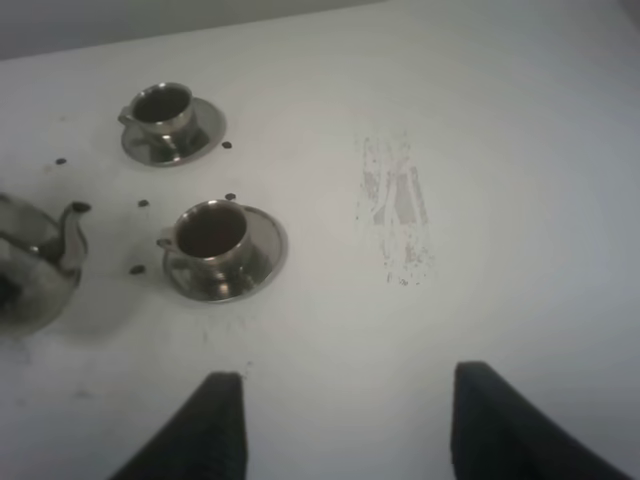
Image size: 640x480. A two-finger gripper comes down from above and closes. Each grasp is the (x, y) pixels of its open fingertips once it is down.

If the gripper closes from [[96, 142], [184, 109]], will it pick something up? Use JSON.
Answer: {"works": false, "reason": "finger_hits_object"}

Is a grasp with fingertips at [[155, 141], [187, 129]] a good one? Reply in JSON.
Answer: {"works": false, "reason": "too_narrow"}

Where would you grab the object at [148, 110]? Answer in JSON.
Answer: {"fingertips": [[125, 151], [216, 119]]}

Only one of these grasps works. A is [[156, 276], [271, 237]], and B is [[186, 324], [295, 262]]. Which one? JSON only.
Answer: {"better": "A", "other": "slips"}

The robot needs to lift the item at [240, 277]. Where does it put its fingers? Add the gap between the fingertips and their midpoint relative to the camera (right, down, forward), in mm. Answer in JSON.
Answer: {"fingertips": [[162, 278], [269, 234]], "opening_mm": 86, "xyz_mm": [-76, 9, 454]}

